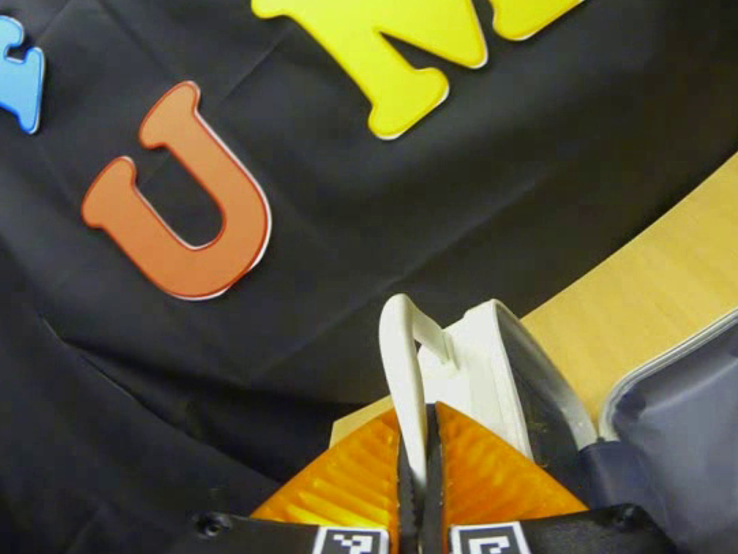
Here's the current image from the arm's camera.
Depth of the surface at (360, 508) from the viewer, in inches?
3.5 inches
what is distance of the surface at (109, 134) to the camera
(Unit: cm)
51.0 centimetres
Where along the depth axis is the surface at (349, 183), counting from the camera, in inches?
19.4 inches
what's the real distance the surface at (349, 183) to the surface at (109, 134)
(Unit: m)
0.369 metres
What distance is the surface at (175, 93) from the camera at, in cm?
47.0 centimetres
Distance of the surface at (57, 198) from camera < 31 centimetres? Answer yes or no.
no
